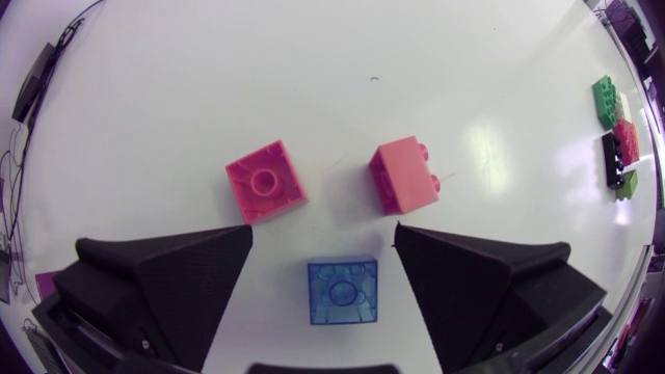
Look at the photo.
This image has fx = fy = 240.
**Give the depth of pixel 320,61 relative to the camera.**
14.7 cm

**Pixel 253,75 closer than pixel 321,228?**
no

**How far does pixel 154,126 lie from the point of view of this shot?**
14.5 cm

**Along the viewing direction, how far away is pixel 319,194?**
12.8 cm

